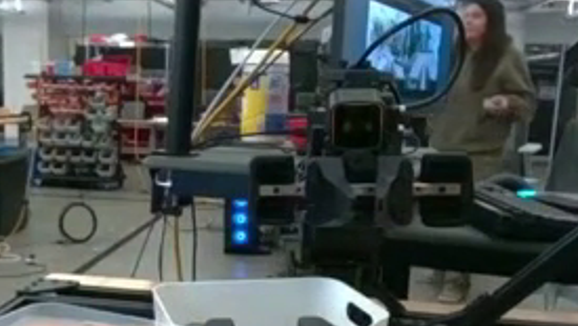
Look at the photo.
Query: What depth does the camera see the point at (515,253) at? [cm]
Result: Approximately 73.1 centimeters.
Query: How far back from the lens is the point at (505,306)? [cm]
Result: Approximately 59.6 centimeters.
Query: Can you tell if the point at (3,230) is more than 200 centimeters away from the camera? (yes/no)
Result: yes
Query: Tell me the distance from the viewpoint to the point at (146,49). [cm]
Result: Depth: 457.4 centimeters.
